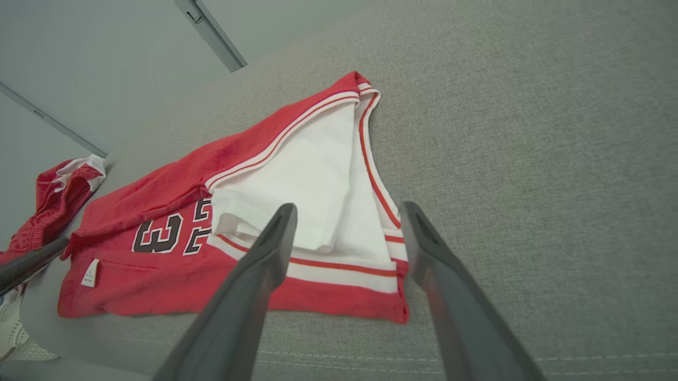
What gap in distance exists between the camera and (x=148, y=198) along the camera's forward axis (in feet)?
0.946

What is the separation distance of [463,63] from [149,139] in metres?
0.475

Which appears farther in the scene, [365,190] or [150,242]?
[150,242]

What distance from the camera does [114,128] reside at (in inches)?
41.86

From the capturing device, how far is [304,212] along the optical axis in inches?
7.09

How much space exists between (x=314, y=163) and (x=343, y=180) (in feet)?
0.102

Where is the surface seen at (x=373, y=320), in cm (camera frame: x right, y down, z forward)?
(2.1, 8.0, 15.8)

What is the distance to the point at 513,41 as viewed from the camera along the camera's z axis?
0.199m

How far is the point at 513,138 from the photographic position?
6.32 inches

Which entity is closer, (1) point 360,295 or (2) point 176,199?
(1) point 360,295

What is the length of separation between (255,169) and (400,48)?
0.181m

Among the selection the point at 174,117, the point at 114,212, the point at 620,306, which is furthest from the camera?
the point at 174,117

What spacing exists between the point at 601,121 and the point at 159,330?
370mm

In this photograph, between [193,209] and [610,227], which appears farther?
[193,209]

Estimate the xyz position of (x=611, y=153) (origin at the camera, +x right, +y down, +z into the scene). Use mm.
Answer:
(147, -19, 135)

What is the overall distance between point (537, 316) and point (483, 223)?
0.051m

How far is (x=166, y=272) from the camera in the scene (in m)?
0.211

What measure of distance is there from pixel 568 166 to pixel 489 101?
0.066 meters

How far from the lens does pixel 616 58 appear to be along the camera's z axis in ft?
0.520

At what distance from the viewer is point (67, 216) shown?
410mm

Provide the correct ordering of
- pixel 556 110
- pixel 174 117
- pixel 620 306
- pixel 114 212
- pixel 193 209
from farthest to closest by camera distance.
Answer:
1. pixel 174 117
2. pixel 114 212
3. pixel 193 209
4. pixel 556 110
5. pixel 620 306

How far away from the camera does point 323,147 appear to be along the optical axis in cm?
19.8

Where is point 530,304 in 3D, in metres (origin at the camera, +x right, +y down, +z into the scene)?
(0.096, 0.058, 0.128)
